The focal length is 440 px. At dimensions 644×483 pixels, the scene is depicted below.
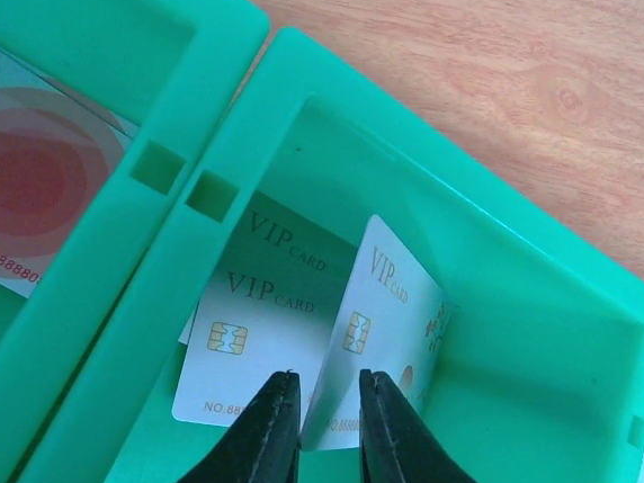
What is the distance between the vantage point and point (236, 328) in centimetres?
14.1

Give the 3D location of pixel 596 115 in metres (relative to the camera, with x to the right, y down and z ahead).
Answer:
(0.139, -0.064, 0.220)

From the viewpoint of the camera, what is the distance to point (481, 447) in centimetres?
13.2

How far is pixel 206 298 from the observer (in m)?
0.139

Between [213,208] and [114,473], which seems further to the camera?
[114,473]

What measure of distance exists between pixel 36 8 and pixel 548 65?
0.690 feet

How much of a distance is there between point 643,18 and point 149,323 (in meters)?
0.300

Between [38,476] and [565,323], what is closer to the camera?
[38,476]

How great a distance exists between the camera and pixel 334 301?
0.517 ft

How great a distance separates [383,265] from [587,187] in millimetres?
153

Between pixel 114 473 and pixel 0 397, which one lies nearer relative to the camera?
pixel 0 397

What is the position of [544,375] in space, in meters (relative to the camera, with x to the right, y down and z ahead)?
(0.064, 0.039, 0.125)

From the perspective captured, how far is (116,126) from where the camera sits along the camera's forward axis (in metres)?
0.138

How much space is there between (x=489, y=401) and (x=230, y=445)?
0.101 metres

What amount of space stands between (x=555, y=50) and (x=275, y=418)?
224 millimetres

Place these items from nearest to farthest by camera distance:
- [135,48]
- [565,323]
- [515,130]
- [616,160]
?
[135,48] → [565,323] → [515,130] → [616,160]

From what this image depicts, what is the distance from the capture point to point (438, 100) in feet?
0.612

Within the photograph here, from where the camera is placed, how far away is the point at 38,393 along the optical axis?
2.49 inches

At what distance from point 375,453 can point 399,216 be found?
64 millimetres

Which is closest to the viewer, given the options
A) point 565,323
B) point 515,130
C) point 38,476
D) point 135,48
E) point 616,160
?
point 38,476

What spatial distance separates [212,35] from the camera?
7.7cm

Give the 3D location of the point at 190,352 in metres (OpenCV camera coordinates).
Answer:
(-0.040, 0.034, 0.135)

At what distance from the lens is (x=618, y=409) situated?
104 millimetres
